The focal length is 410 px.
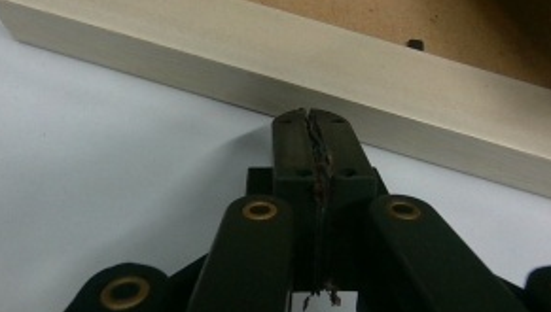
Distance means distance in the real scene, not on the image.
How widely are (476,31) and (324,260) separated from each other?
5.70 inches

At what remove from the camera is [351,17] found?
6.81 inches

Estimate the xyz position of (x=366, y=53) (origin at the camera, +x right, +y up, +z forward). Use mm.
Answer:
(33, 37, 148)

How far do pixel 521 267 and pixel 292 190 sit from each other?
10.9 centimetres

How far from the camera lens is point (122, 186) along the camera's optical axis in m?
0.14

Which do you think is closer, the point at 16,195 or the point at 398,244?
the point at 398,244

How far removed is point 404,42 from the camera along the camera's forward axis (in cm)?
17.1

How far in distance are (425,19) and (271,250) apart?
0.493 ft

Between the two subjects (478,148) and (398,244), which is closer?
(398,244)

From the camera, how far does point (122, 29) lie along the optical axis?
141 millimetres

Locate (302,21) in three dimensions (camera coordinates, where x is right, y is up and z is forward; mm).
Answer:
(10, 50, 151)

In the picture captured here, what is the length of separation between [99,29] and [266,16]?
0.06 m

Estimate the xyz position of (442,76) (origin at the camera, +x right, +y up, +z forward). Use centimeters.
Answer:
(6.0, 2.9, 14.8)

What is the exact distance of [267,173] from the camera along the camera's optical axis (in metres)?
0.09

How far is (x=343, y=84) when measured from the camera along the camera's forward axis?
0.14m

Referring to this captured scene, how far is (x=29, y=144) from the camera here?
5.67 inches

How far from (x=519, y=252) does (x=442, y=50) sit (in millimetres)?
84

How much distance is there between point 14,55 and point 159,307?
5.71 inches

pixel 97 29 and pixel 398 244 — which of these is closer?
pixel 398 244

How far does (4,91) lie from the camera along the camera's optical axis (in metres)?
0.15

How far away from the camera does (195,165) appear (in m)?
0.15
